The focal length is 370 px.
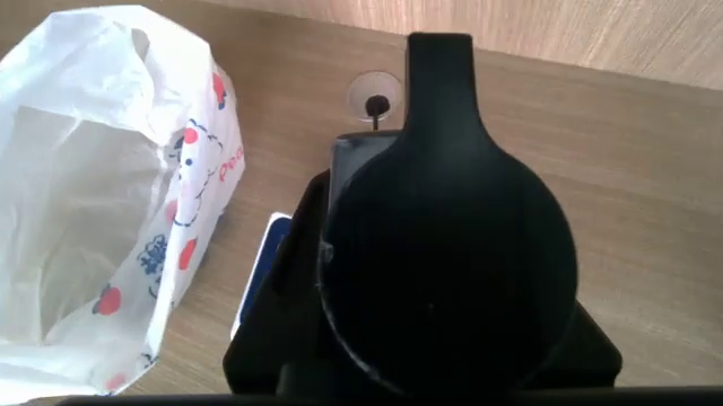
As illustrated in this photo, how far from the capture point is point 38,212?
0.379 m

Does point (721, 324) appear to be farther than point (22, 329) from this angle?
No

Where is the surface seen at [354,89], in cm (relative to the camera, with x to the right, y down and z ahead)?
(-0.7, -12.1, 39.3)

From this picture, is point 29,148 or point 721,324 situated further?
point 29,148

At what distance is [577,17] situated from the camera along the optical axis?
29.5 cm

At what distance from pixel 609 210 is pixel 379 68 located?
0.260 m

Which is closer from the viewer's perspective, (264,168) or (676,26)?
(676,26)

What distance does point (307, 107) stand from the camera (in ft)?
1.302

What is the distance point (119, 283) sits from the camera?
1.158 feet

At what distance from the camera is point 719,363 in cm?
26.5

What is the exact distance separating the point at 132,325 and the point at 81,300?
0.231ft

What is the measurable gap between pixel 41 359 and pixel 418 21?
1.438 feet

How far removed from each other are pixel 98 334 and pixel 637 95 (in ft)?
1.772

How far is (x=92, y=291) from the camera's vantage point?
358 millimetres

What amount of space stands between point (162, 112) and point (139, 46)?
65 millimetres

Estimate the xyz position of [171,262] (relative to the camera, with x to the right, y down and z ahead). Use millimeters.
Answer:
(-146, 46, 281)

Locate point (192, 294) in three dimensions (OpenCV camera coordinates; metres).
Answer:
(-0.160, 0.088, 0.348)

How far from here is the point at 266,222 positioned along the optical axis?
0.361 meters

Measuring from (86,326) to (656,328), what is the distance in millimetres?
487

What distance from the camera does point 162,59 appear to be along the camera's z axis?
0.984 feet

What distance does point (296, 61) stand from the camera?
41.8 cm
